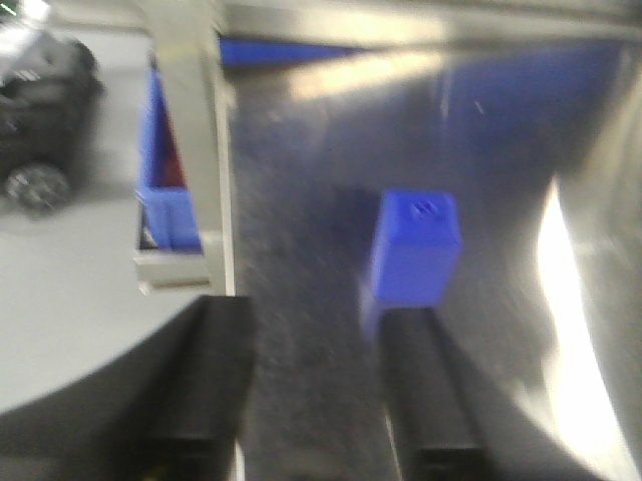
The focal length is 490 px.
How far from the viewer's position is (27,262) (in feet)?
3.921

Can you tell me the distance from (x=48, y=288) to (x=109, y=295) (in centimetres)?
14.4

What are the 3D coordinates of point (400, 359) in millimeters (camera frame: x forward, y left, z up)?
(94, -17, -27)

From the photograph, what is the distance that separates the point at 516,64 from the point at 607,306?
0.307 meters

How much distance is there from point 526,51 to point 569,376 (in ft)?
1.298

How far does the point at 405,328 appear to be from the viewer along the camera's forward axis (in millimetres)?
102

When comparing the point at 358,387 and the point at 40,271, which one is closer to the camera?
the point at 358,387

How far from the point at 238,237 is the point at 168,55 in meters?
0.227

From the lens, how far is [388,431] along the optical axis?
0.266 meters

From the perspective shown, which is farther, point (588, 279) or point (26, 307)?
point (26, 307)

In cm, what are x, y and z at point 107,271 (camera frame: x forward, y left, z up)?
(119.0, 48.6, -13.0)

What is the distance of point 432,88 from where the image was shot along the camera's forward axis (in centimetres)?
51.5

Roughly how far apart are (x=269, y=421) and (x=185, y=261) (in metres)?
0.674

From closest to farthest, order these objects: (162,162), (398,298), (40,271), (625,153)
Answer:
(398,298), (625,153), (162,162), (40,271)

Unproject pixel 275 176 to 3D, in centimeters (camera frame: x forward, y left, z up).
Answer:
(41.9, 3.0, 3.4)

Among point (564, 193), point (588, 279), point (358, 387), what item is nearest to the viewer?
point (358, 387)

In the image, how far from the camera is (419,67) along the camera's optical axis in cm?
54.0

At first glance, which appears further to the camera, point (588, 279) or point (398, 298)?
point (588, 279)

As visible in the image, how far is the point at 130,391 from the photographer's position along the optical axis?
7.4cm

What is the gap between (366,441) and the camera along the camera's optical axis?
0.285 meters

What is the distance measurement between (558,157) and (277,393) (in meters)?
0.330

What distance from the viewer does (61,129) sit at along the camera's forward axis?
1298mm

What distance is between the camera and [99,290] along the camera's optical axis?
1157 mm
